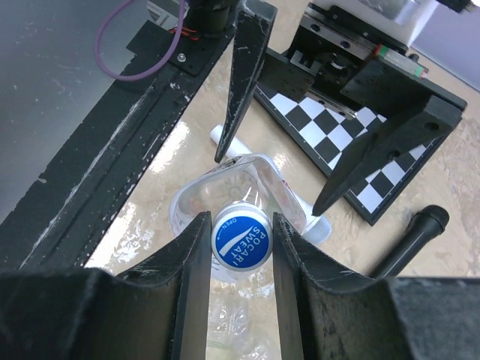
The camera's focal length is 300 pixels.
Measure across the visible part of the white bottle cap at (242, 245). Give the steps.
True span: about 3.3 cm
Edge pixels: (242, 202), (242, 271)
Apparent span = 271 - 202 = 69 px
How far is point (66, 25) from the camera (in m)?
0.44
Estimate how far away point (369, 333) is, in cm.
3.0
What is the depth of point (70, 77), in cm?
42.7
